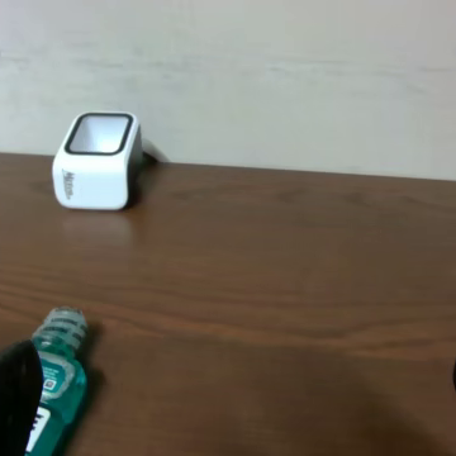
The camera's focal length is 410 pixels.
How far must you still advance to be level with the Listerine bottle? A rough figure will do.
Answer: 154 mm
does the tool need to go right to center on the Listerine bottle
Return a boolean.
Answer: false
